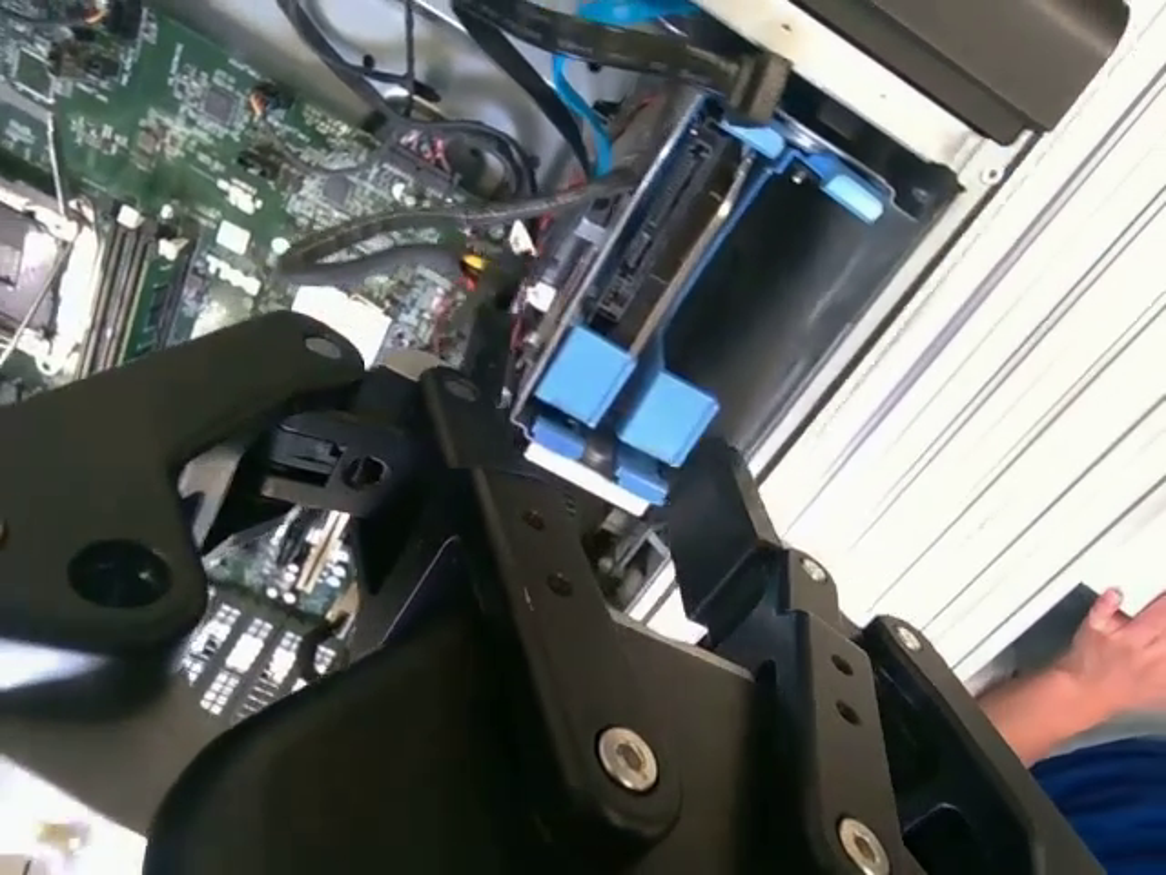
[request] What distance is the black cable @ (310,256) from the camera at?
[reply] ~17.6 centimeters
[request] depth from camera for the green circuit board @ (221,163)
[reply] ~32.3 centimeters
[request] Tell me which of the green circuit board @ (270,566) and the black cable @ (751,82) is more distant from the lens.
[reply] the green circuit board
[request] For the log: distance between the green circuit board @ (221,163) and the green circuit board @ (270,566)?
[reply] ~22.4 centimeters
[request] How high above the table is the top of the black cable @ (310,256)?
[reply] ~19.3 centimeters
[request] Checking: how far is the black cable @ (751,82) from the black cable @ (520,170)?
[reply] ~18.3 centimeters
